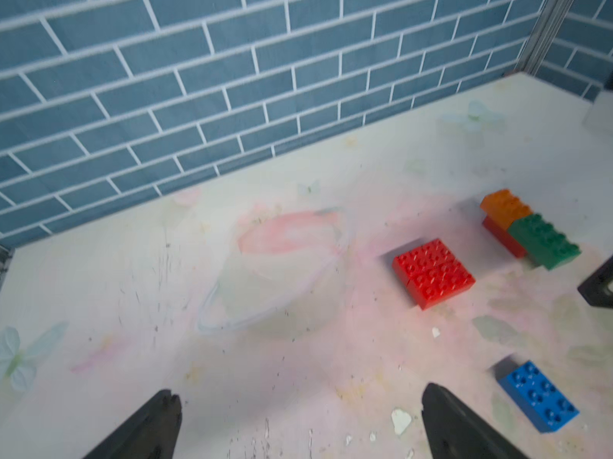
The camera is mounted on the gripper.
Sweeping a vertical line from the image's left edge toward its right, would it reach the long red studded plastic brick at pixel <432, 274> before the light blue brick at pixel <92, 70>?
no
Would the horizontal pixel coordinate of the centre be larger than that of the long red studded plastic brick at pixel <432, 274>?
no
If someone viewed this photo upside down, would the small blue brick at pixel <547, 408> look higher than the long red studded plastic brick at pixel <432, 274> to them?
yes
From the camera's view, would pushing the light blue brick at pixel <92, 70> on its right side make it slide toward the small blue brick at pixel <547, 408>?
no
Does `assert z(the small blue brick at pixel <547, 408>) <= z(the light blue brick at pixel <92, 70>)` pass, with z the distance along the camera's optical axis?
yes
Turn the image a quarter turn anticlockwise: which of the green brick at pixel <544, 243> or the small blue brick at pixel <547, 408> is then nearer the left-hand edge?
the green brick
